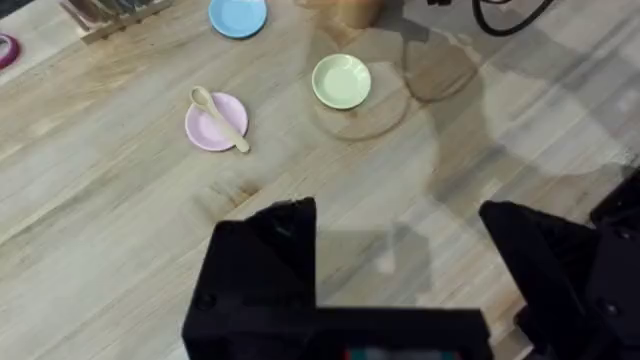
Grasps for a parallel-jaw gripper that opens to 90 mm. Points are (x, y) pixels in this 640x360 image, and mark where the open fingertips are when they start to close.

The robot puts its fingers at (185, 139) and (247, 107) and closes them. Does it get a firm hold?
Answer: Yes

